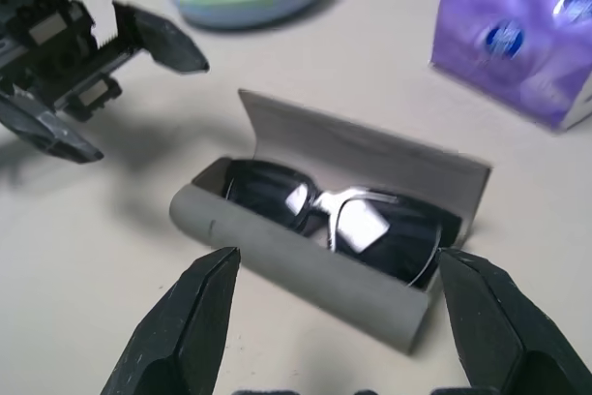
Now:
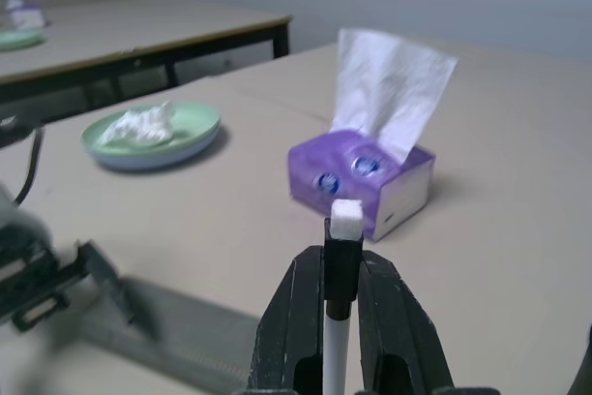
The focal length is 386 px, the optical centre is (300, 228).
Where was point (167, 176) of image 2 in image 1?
[265, 37]
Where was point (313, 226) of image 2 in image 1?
[461, 106]
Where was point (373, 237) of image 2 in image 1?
[562, 124]
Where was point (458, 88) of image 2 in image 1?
out of view
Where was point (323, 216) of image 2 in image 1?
[479, 94]
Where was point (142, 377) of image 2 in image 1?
[247, 284]
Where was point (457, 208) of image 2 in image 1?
out of view
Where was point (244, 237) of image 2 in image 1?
[369, 116]
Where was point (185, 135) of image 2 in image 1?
out of view
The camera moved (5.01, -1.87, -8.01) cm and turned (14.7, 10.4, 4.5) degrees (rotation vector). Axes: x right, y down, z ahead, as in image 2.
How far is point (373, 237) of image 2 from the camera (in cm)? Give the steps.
In image 1: (562, 124)
Lens distortion: small
With the camera's turn undone = (562, 124) rotated by (-14.7, -10.4, -4.5) degrees = (459, 215)
Disparity in x = 459 - 373 = 86 px
Pixels from centre = 459 - 300 = 159 px
Depth = (focal length · move right - pixels from centre · move ahead) / disparity = (386 · 5.01 - 159 · (-8.01)) / 86 = (1933.86 - (-1273.59)) / 86 = 3207.45 / 86 = 37.3 cm
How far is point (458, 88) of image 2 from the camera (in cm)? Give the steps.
In image 1: out of view, so can't triangulate
Depth by eye ≈ 72.4 cm
